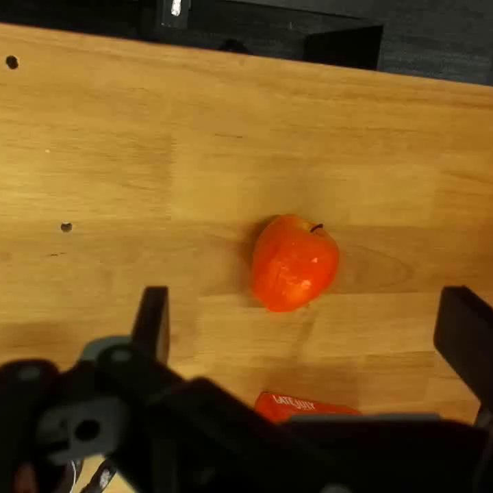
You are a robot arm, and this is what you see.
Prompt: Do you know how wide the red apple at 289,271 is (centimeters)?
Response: 7.5 cm

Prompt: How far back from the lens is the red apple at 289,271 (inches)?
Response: 16.6 in

